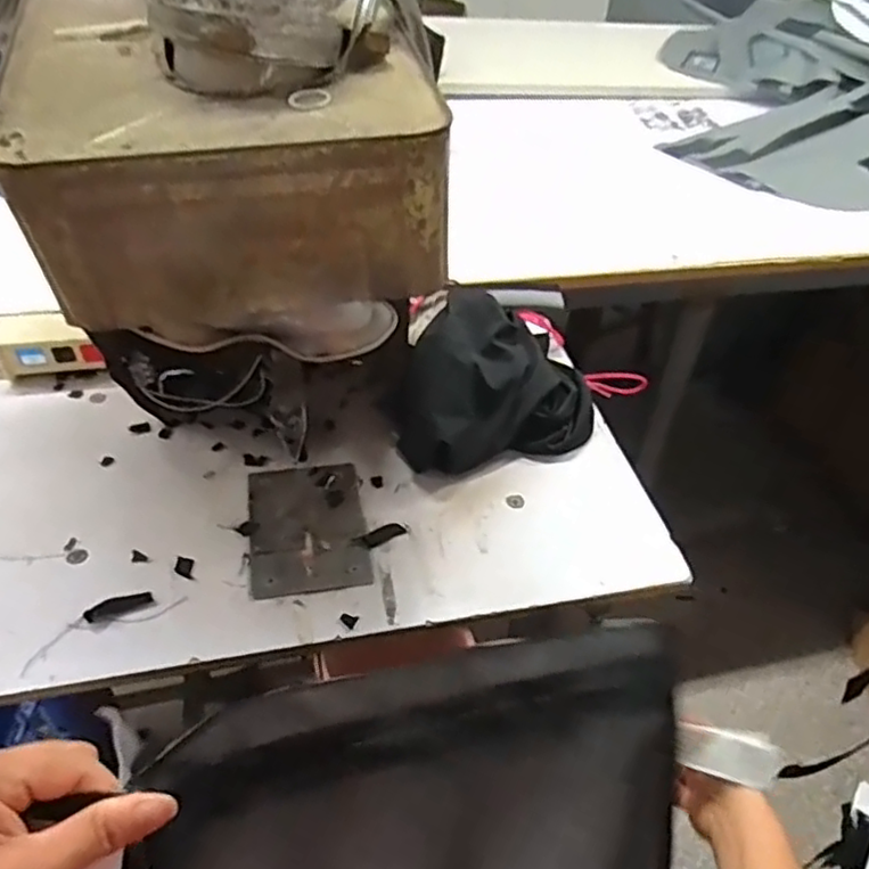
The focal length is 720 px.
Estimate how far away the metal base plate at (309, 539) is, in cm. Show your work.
Endpoints: (306, 466), (306, 595)
True size ≈ 10.9 cm
Size in the image = 595 - 466 = 129 px
Depth = focal length × true size / size in the image = 720 × 10.9 / 129 = 60.8 cm
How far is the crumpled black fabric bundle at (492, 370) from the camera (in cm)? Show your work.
Endpoints: (391, 406), (595, 407)
True size ≈ 19.5 cm
Size in the image = √((595 - 391)² + (407 - 406)²) = 204 px
Depth = focal length × true size / size in the image = 720 × 19.5 / 204 = 68.8 cm
